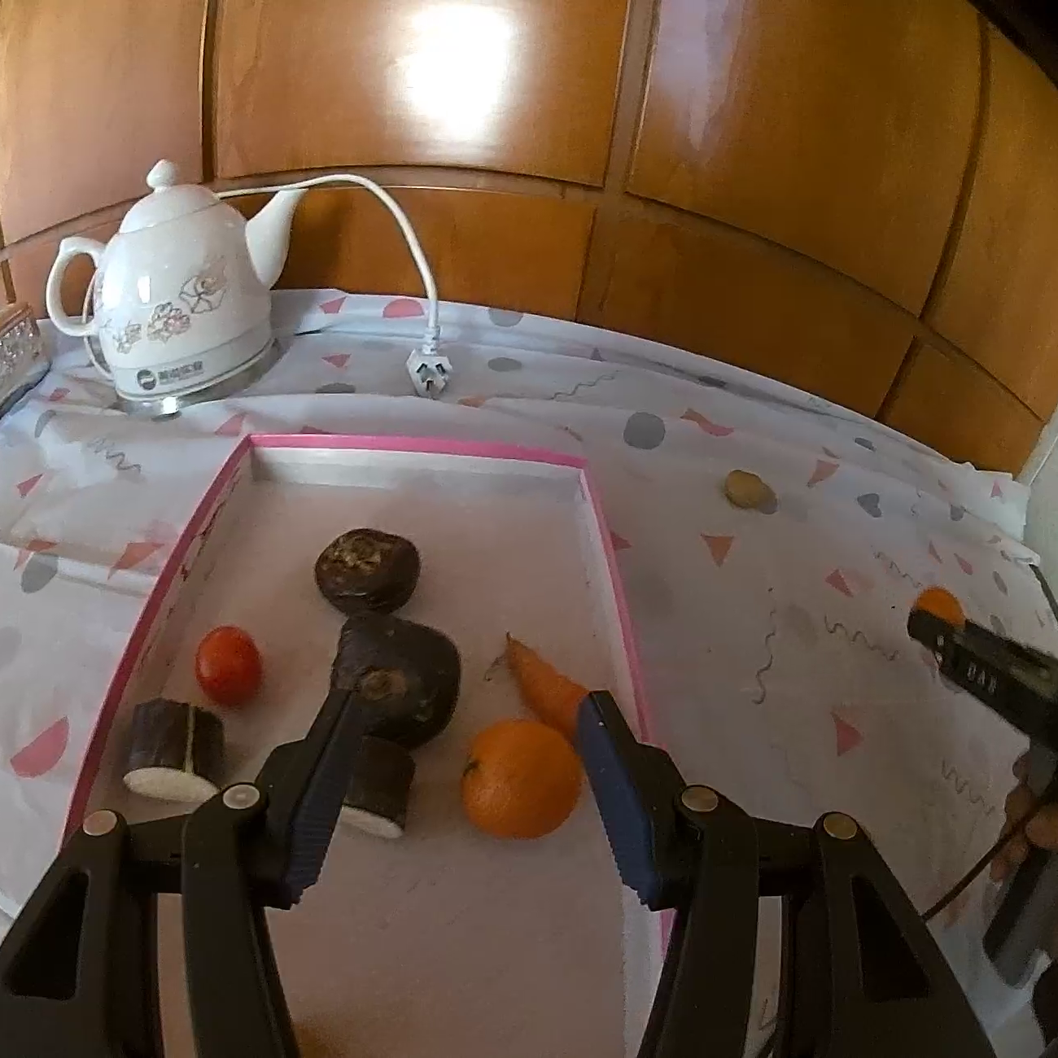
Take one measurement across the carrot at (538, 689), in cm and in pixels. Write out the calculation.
Physical size ≈ 1.9 cm
Edge pixels: (526, 707), (555, 667)
Apparent size = √((555 − 526)² + (707 − 667)²) = 49 px
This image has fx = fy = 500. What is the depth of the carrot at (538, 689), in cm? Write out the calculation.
Distance = focal length × physical size ÷ apparent size = 500 × 1.9 ÷ 49 = 19.4 cm
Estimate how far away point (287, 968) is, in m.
0.112
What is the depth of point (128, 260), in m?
0.241
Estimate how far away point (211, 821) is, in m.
0.065
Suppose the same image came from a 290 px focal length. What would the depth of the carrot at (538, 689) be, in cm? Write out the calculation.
Distance = focal length × physical size ÷ apparent size = 290 × 1.9 ÷ 49 = 11.2 cm
